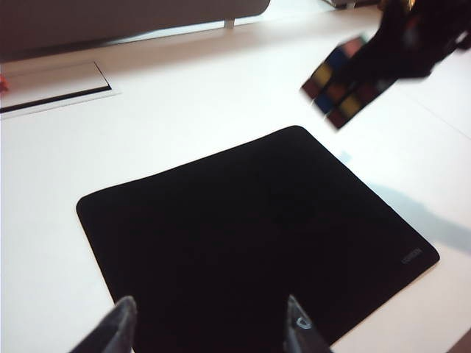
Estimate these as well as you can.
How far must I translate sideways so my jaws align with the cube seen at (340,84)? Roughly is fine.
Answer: Right: 0.10 metres.
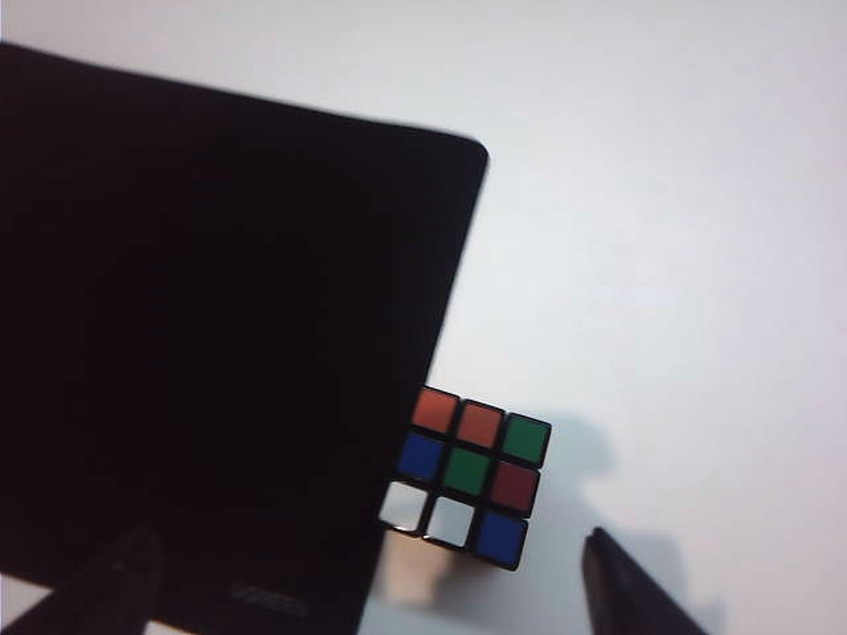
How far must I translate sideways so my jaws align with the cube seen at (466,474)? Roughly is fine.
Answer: Right: 0.02 metres.
